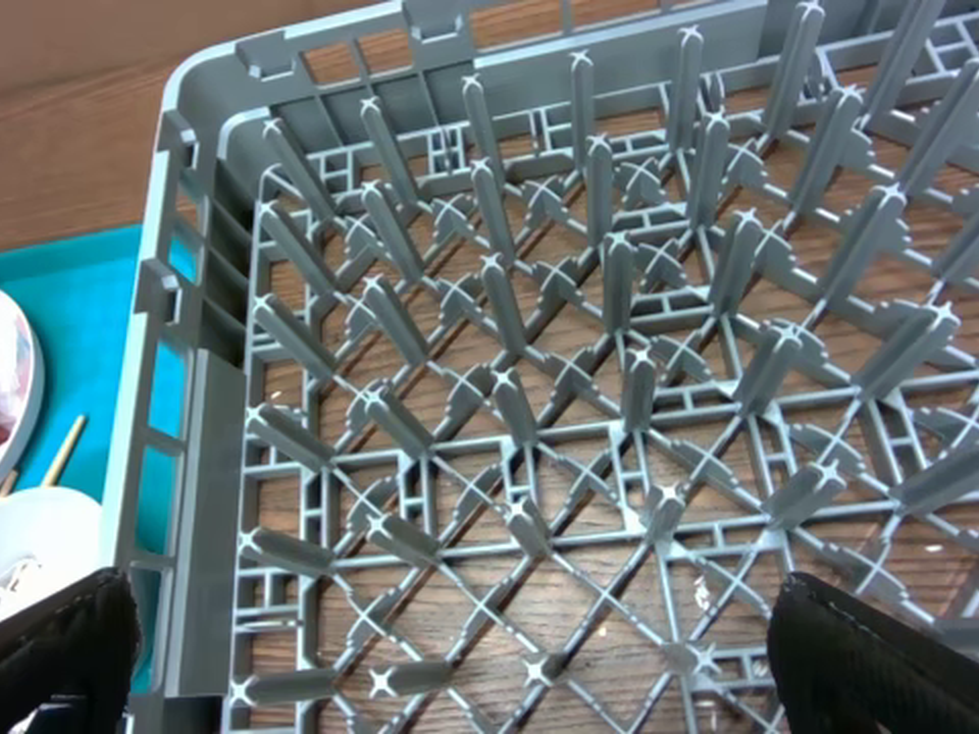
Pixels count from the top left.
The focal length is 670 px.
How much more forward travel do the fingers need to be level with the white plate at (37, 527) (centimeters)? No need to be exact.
Approximately 21 centimeters.
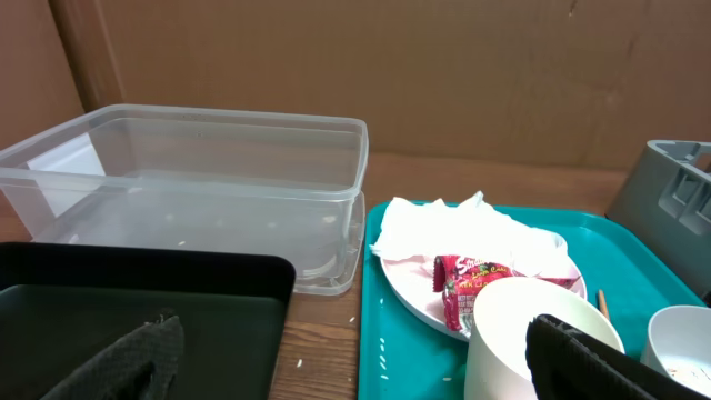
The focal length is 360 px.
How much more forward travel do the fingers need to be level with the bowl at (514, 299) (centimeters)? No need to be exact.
Approximately 10 centimeters.
